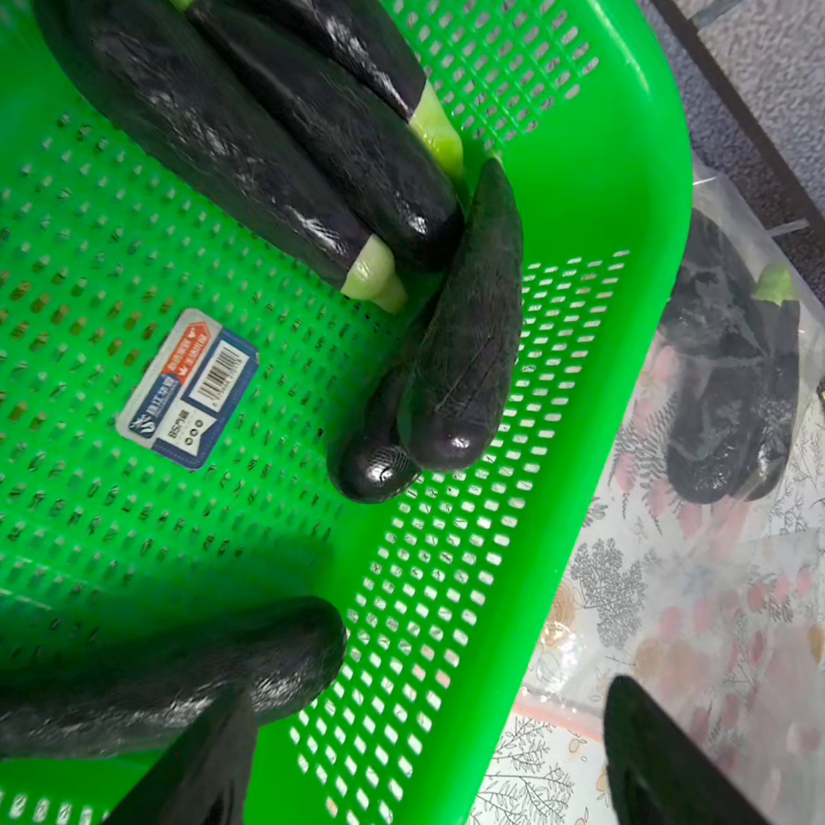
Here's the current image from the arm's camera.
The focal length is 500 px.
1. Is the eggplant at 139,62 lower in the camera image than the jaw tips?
No.
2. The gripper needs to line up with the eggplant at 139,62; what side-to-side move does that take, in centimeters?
Left by 8.9 centimeters.
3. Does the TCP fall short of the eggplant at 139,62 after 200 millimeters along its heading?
No.
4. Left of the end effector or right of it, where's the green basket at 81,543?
Left.
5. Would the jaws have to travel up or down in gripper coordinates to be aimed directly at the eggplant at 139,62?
Up.
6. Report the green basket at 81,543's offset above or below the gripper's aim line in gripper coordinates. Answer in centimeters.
Down by 3.5 centimeters.
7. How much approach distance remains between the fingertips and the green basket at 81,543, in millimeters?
About 84 millimeters.
